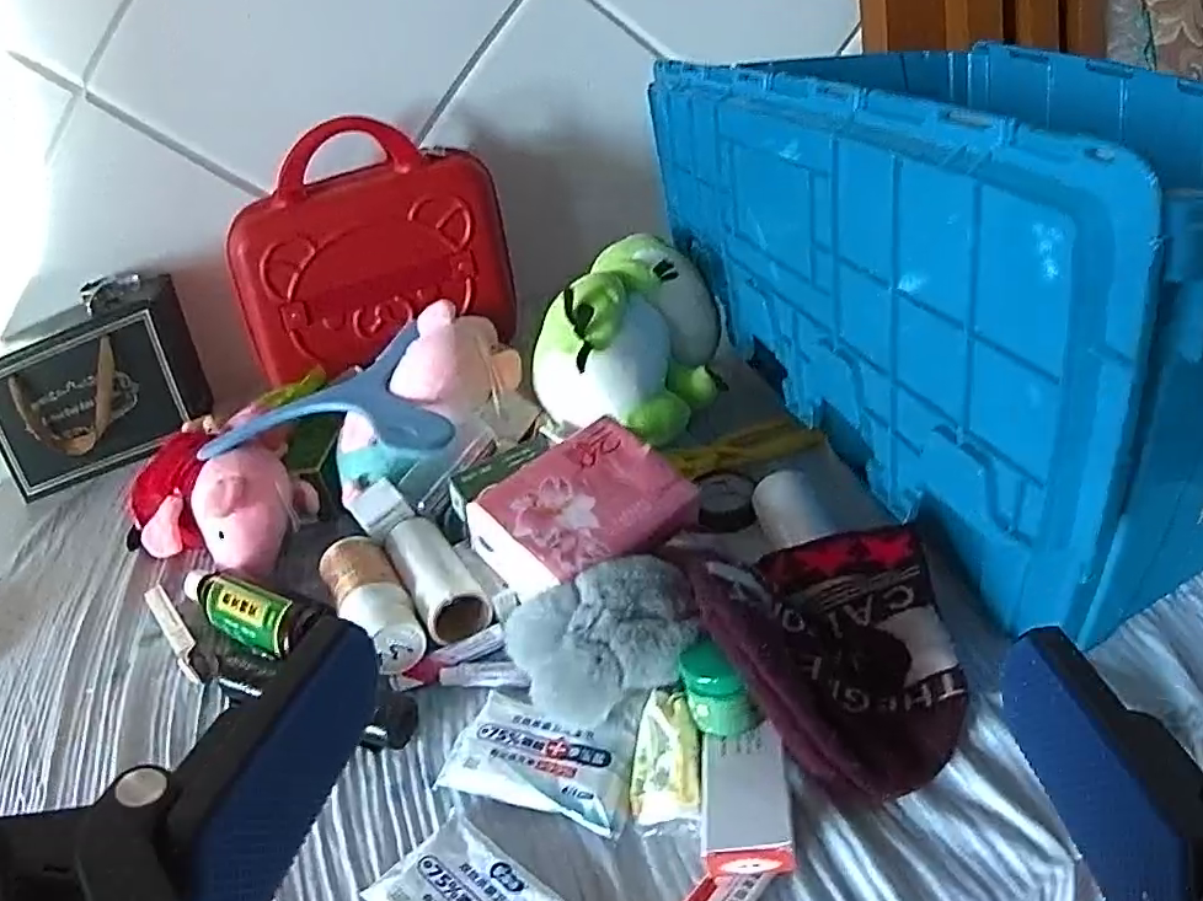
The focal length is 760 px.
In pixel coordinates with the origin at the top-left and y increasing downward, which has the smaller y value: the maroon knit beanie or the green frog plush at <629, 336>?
the green frog plush
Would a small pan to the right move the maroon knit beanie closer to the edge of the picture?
no
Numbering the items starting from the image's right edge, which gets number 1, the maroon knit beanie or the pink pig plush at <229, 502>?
the maroon knit beanie
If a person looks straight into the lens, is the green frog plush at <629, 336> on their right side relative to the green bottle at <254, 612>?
no
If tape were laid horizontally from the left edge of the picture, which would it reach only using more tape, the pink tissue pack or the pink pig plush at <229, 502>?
the pink tissue pack
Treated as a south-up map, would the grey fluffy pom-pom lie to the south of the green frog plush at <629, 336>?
no
